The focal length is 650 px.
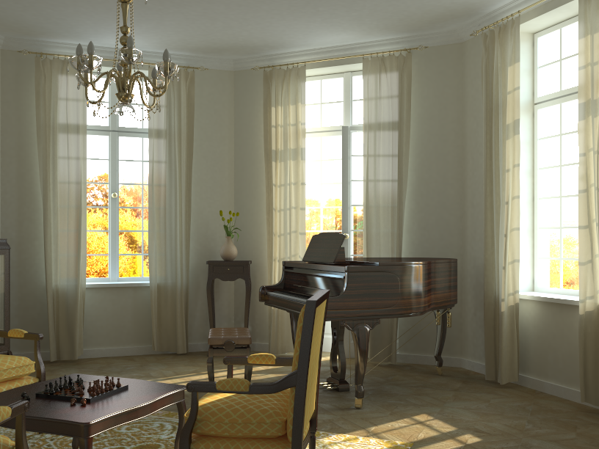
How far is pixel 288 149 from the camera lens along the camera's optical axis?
25.2 ft

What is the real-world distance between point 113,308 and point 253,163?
7.97 ft

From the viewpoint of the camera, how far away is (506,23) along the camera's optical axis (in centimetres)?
616

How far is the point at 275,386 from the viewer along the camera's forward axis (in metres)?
2.94

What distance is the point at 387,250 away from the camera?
7210 millimetres

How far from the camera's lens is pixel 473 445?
4304 mm

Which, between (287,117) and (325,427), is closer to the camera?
(325,427)

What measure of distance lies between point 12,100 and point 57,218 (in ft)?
4.62

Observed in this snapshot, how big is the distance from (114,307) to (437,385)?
382cm

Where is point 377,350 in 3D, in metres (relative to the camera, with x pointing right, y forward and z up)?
(0.86, 7.14, -1.38)

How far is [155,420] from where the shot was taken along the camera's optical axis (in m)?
4.84

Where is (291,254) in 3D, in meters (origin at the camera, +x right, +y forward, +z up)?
(-0.10, 7.66, -0.35)

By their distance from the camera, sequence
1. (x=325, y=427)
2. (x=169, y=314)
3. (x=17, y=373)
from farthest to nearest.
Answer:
1. (x=169, y=314)
2. (x=325, y=427)
3. (x=17, y=373)

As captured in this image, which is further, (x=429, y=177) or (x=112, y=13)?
(x=429, y=177)

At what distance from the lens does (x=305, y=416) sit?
3.10 metres

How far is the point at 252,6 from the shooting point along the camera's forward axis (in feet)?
20.6

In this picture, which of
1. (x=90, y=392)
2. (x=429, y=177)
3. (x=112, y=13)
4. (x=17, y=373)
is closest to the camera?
(x=90, y=392)

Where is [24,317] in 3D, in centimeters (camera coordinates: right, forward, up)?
(-309, 722, -104)

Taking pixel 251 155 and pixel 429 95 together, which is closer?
pixel 429 95

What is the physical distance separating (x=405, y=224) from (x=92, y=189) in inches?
148

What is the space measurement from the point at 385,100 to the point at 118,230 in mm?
3540

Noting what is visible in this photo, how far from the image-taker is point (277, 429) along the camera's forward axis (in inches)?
118

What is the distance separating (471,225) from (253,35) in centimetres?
312
